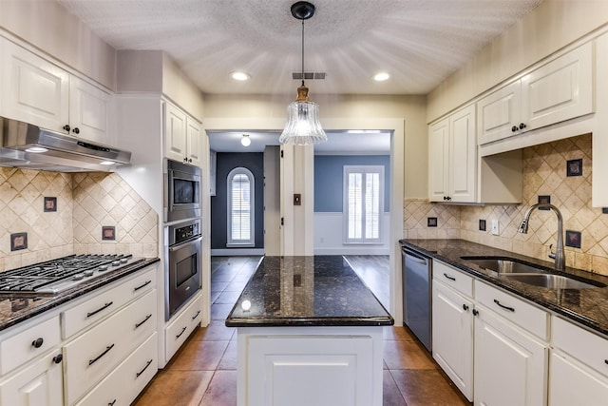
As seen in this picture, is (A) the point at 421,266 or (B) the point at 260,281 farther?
(A) the point at 421,266

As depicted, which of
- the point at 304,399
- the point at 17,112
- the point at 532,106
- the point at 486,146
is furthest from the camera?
the point at 486,146

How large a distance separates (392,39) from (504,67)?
30.1 inches

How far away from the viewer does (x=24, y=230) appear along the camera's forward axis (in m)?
1.86

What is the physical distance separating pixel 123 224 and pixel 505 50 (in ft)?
9.72

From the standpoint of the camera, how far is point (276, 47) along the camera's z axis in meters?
2.16

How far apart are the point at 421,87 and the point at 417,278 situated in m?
1.85

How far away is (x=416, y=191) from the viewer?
3.17 metres

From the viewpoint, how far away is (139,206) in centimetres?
224

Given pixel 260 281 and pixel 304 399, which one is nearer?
pixel 304 399

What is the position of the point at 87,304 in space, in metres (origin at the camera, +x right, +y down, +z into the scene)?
(-1.12, 0.53, 1.54)

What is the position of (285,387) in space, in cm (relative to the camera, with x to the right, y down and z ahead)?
(-7, 74, 119)

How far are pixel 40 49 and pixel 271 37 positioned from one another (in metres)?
1.31

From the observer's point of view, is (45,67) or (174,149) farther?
(174,149)

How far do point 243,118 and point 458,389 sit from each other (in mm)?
2952

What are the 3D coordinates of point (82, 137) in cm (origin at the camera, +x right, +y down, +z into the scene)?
(-145, -43, 194)

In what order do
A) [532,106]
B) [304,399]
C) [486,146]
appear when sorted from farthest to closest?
1. [486,146]
2. [532,106]
3. [304,399]

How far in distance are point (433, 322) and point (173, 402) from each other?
2.02 metres

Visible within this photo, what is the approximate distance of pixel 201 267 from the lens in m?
3.08

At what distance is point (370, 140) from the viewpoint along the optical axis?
5.58 metres

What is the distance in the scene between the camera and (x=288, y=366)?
3.91ft

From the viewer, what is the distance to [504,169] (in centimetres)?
230

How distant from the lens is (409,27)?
6.26ft
